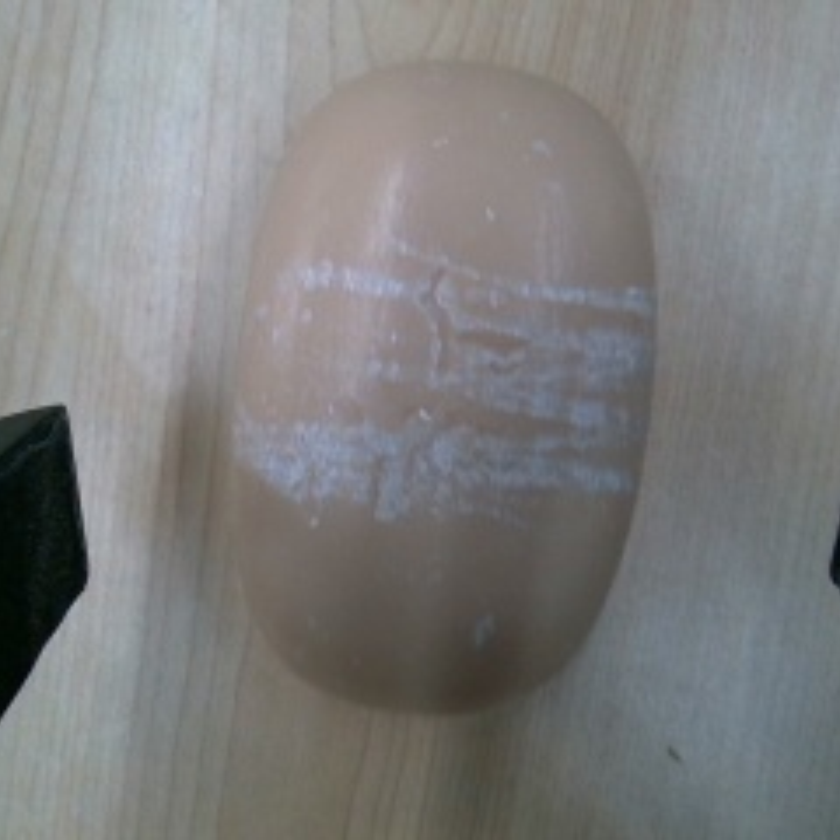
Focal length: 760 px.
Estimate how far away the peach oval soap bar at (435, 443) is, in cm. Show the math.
Physical size ≈ 8.7 cm
Edge pixels: (401, 704), (484, 69)
Apparent size = √((484 − 401)² + (704 − 69)²) = 640 px
Distance from the camera = focal length × physical size ÷ apparent size = 760 × 8.7 ÷ 640 = 10.3 cm
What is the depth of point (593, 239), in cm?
9.7
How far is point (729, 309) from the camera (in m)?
0.12
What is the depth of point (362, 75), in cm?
10.9
